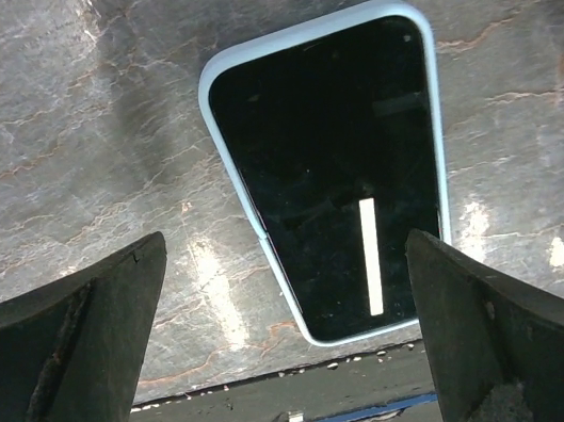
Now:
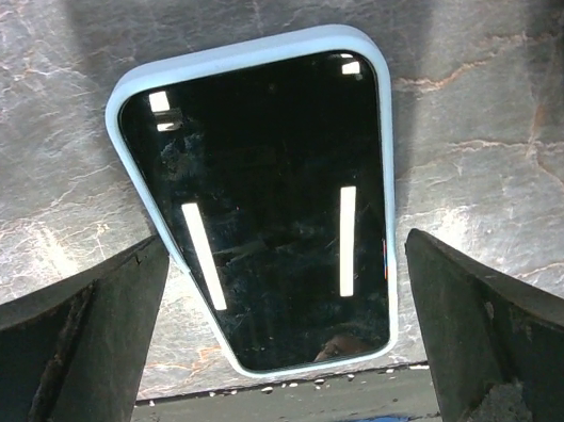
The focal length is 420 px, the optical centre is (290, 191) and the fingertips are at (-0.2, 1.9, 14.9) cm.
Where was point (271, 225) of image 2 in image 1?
[337, 185]
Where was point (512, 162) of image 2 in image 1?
[543, 111]
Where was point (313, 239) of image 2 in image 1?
[375, 195]
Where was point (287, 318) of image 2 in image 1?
[353, 279]
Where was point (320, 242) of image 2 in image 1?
[381, 197]
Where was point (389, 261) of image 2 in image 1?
[443, 215]
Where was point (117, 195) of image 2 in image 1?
[200, 173]
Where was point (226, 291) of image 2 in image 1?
[298, 256]
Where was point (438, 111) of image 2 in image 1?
[473, 68]
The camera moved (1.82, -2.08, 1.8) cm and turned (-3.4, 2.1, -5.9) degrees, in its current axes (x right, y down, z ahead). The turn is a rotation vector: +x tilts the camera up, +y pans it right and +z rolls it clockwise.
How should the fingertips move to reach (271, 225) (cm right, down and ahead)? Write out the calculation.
In image 1: (337, 185)
Lens distortion: small
With the camera's turn undone = (337, 185) rotated by (3.4, -2.1, 5.9) degrees = (323, 164)
Shift in y = 164 - 225 = -61 px
Pixels from centre = 164 - 191 = -27 px
Depth = (focal length * move down - pixels from centre * move ahead) / shift = (420 * (-2.08) - (-27) * 1.8) / (-61) = (-873.6 - (-48.6)) / (-61) = -825 / (-61) = 13.5 cm
Right of the camera = (x - centre x) * depth / focal length = (271 - 290) * 13.5 / 420 = -0.6 cm
Down from the camera = (y - centre y) * depth / focal length = (225 - 191) * 13.5 / 420 = 1.1 cm
From the fingertips = (right, down, depth) - fingertips = (-0.6, 1.1, 13.5) - (-0.2, 1.9, 14.9) = (-0.4, -0.8, -1.4) cm
If I closed now, would that point be between the fingertips? maybe
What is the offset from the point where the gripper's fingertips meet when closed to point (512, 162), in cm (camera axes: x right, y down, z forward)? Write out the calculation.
In image 1: (543, 111)
Lens distortion: small
With the camera's turn undone = (543, 111) rotated by (3.4, -2.1, 5.9) degrees = (533, 112)
Shift in y = 112 - 162 = -50 px
Pixels from centre = 112 - 191 = -79 px
Depth = (focal length * move down - pixels from centre * move ahead) / shift = (420 * (-2.08) - (-79) * 1.8) / (-50) = (-873.6 - (-142.2)) / (-50) = -731.4 / (-50) = 14.6 cm
Right of the camera = (x - centre x) * depth / focal length = (512 - 290) * 14.6 / 420 = 7.7 cm
Down from the camera = (y - centre y) * depth / focal length = (162 - 191) * 14.6 / 420 = -1.0 cm
From the fingertips = (right, down, depth) - fingertips = (7.7, -1.0, 14.6) - (-0.2, 1.9, 14.9) = (7.9, -2.9, -0.3) cm
If I closed now, would that point be between the fingertips? no
